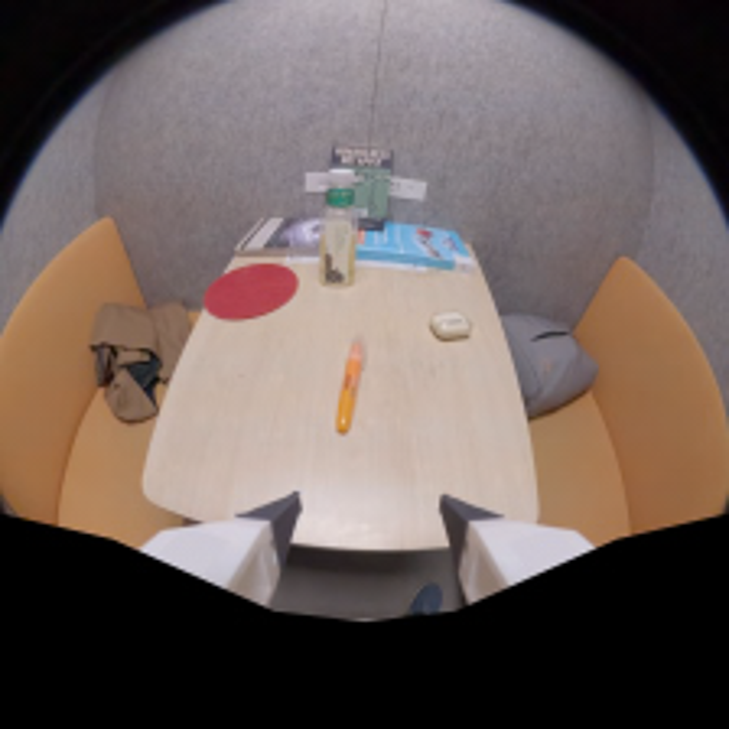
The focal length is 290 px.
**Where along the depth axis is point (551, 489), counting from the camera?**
515mm

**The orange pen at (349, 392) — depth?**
313mm

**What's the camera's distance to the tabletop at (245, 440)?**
276mm

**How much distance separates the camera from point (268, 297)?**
441mm

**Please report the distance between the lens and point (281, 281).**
474mm

